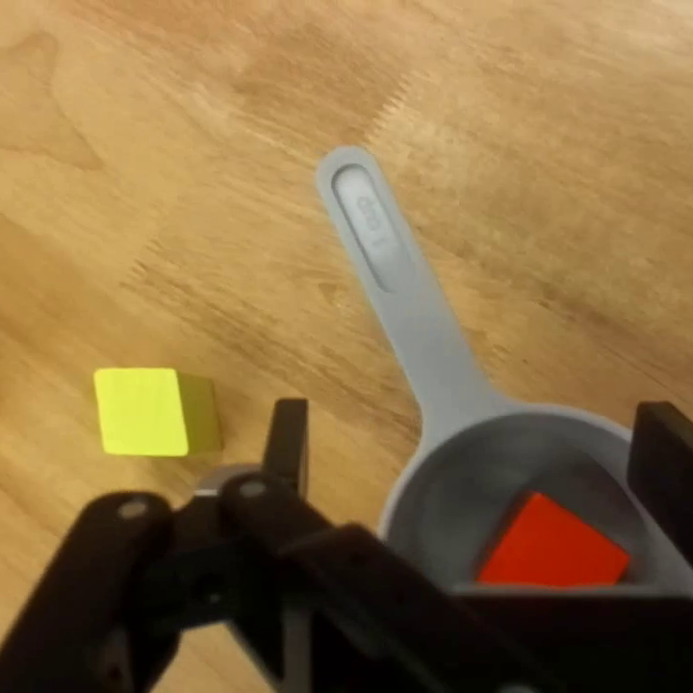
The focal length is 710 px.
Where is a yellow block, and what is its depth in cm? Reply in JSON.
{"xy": [144, 413], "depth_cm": 22.6}
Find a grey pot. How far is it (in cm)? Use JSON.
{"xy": [457, 497], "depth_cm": 23.7}
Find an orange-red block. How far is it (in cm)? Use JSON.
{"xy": [552, 549], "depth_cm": 20.3}
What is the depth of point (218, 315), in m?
0.261
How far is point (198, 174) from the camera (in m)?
0.268
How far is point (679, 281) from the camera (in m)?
0.237
